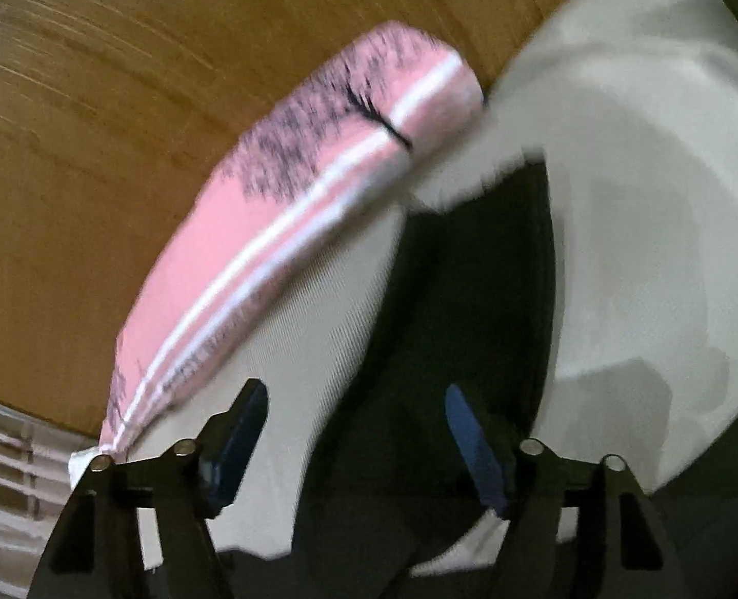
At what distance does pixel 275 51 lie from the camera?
0.258 m

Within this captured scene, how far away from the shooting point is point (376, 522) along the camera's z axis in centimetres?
17.6

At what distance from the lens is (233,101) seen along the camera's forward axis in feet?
0.950

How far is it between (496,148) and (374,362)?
0.201 m

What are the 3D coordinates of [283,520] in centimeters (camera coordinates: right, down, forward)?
(-7.6, 20.2, 23.0)

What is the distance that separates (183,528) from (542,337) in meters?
0.185

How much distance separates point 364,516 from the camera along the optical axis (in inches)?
7.18

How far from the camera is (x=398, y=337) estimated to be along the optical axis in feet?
0.740

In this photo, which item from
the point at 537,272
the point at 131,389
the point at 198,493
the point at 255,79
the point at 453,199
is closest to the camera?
the point at 198,493

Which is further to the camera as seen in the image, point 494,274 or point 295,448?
point 295,448

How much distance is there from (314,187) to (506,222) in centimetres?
15.2

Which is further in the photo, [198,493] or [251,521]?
[251,521]

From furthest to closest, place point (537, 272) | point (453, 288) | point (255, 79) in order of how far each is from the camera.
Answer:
1. point (255, 79)
2. point (453, 288)
3. point (537, 272)

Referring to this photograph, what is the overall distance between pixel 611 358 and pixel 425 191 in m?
0.194

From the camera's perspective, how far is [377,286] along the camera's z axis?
25.5cm

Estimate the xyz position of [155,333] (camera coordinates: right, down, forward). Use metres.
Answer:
(-0.256, 0.041, 0.317)

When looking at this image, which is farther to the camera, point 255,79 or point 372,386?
point 255,79

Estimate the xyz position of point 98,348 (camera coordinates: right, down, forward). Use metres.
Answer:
(-0.613, 0.110, 0.521)

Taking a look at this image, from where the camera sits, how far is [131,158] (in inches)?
11.21

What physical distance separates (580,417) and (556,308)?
2.64 inches

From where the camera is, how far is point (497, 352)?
0.177 m

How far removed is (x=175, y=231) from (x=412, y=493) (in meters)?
0.447

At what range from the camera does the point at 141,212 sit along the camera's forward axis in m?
0.350
